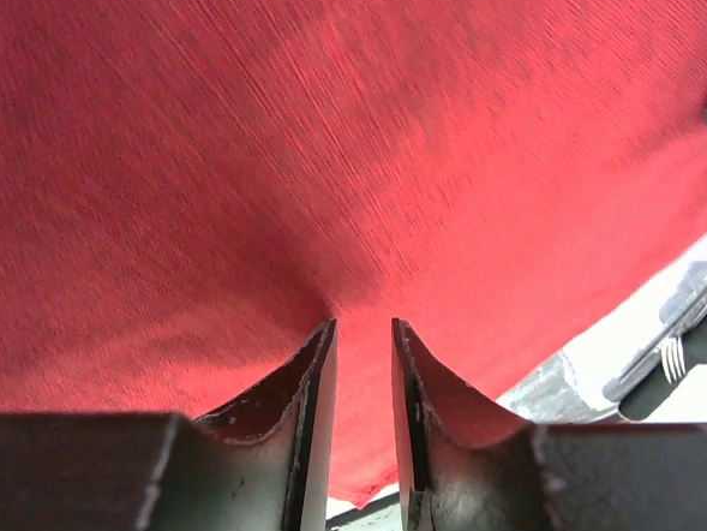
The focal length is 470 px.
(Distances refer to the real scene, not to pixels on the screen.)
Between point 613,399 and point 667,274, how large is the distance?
9.48 inches

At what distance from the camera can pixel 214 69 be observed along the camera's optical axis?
84 millimetres

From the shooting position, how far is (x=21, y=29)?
2.72 inches

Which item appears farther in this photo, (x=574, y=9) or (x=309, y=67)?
(x=574, y=9)

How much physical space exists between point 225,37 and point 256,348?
0.287 feet

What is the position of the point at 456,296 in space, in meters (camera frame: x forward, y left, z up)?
(0.176, -0.039, -0.012)

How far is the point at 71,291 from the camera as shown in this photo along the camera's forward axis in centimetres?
9.9

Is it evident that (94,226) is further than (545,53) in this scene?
No

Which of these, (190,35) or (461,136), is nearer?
(190,35)

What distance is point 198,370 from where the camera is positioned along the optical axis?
13.5cm

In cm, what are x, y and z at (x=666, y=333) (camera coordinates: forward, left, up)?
(39.8, -27.4, -5.9)

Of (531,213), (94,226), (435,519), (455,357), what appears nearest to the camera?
(435,519)

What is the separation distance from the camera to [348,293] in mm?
145

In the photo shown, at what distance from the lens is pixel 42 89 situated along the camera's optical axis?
0.075 m

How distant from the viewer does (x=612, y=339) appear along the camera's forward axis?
0.328 m

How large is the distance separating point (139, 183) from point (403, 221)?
0.070m

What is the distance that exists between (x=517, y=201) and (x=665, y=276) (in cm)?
20.4

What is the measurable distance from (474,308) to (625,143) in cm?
8.2

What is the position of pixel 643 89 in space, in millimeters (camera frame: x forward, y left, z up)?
(150, -95, 58)

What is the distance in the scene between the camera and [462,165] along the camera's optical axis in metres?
0.131

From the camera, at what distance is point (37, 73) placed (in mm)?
73

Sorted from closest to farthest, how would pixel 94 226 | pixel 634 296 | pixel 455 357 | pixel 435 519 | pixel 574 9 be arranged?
pixel 435 519 → pixel 94 226 → pixel 574 9 → pixel 455 357 → pixel 634 296

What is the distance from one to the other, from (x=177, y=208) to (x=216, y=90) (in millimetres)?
26
